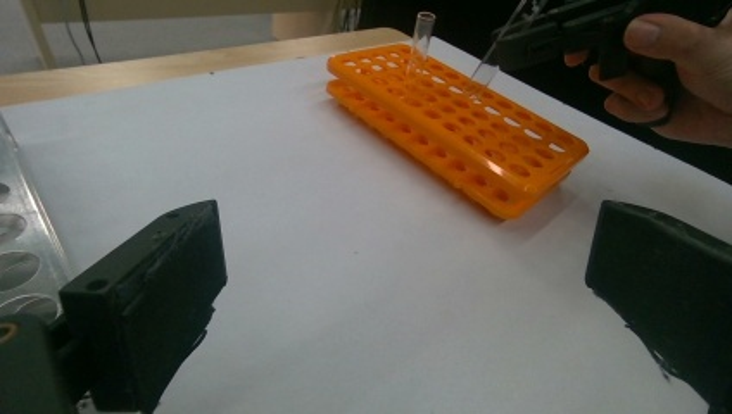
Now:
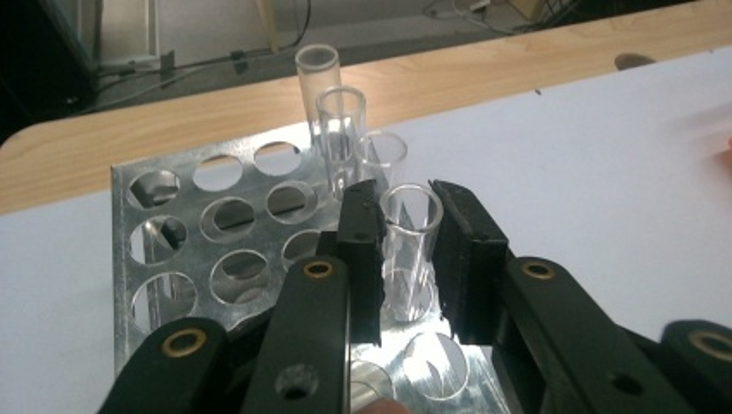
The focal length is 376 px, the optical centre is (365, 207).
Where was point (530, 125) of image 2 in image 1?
[198, 91]
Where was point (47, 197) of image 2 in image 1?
out of view
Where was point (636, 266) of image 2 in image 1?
[249, 155]
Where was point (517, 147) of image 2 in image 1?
[182, 103]
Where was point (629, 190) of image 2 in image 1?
[260, 119]
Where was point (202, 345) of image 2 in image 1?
on the gripper
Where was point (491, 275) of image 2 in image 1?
on the gripper
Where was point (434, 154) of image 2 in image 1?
[108, 110]
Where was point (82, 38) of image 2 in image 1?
out of view
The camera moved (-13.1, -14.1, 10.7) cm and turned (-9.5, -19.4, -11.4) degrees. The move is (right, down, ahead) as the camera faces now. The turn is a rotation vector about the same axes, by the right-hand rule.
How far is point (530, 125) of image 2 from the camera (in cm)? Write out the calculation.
Same point in image 1: (198, 91)
Lens distortion: small
Without the rotation = (198, 91) rotated by (9.5, 19.4, 11.4) degrees = (360, 12)
Shift in x = 360 - 530 = -170 px
Pixels from centre = 360 - 365 = -5 px
Depth = (focal length * move right - pixels from centre * move ahead) / shift = (376 * (-13.1) - (-5) * 10.7) / (-170) = (-4925.6 - (-53.5)) / (-170) = -4872.1 / (-170) = 28.7 cm
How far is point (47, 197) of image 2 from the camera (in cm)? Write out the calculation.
Same point in image 1: out of view, so can't triangulate
Depth by eye ~ 24.7 cm
